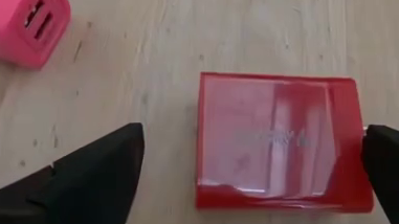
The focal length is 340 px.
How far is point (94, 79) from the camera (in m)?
0.136
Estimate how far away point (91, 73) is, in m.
0.137
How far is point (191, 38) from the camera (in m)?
0.145
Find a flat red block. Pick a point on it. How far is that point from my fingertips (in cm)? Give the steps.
Where the fingertips would meet: at (251, 136), depth: about 10.9 cm
Flat red block: at (279, 154), depth: about 10.5 cm
Forward = object depth - fingertip depth = 10.5 - 10.9 = -0.4 cm
Right of the fingertips: about 0.9 cm
Down from the fingertips: about 0.5 cm
Total distance = sqrt(forward^2 + right^2 + down^2) = sqrt((-0.4)^2 + 0.9^2 + 0.5^2) = 1.1 cm
